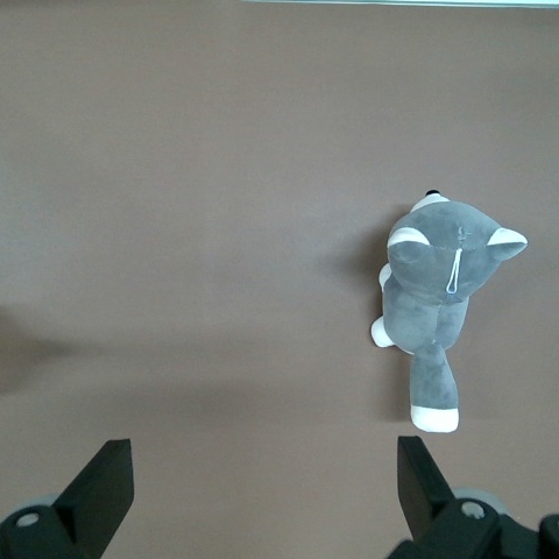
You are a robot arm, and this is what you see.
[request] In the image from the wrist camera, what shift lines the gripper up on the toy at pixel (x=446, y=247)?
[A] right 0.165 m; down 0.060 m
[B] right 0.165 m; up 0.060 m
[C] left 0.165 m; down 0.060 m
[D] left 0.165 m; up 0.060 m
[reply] [B] right 0.165 m; up 0.060 m
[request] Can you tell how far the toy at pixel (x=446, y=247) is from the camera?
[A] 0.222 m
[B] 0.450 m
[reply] [B] 0.450 m
